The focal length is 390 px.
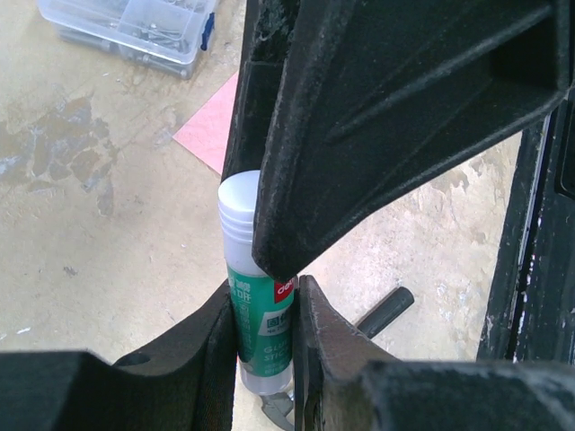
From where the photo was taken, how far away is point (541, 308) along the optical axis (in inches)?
15.21

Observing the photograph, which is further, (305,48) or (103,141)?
(103,141)

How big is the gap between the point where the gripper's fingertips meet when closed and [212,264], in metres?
0.20

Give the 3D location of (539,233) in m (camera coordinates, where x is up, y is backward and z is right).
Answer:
(-0.019, -0.412, 0.275)

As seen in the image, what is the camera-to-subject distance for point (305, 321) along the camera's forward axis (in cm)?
10.0

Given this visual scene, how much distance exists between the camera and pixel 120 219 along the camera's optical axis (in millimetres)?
334

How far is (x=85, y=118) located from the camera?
35.1 cm

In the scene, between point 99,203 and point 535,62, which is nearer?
point 535,62

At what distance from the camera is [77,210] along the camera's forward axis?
329mm

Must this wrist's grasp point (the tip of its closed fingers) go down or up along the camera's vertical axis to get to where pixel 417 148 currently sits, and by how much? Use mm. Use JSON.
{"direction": "up", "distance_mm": 41}

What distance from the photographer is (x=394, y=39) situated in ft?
0.23

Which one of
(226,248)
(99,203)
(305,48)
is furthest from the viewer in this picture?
(99,203)

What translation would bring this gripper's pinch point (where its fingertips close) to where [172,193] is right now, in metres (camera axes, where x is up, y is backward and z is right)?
(0.045, -0.201, -0.098)

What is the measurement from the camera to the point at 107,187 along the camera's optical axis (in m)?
0.34

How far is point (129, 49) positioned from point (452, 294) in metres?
0.38

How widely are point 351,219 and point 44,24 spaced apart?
0.41 meters

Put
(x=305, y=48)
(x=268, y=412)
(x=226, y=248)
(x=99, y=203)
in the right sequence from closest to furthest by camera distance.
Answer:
(x=305, y=48), (x=226, y=248), (x=268, y=412), (x=99, y=203)

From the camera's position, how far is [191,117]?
14.55 inches

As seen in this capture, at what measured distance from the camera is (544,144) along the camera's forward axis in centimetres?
45.1

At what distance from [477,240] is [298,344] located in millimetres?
342

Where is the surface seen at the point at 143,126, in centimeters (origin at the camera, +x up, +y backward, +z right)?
(8.3, -36.0, -13.4)

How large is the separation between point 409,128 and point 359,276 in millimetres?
292

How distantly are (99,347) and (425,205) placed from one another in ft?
1.07

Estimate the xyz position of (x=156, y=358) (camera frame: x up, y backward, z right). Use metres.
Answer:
(-0.027, -0.071, -0.024)

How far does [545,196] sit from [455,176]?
112 millimetres

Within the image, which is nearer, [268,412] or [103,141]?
[268,412]

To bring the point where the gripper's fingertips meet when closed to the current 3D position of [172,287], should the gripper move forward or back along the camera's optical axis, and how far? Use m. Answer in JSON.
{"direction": "forward", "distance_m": 0.179}
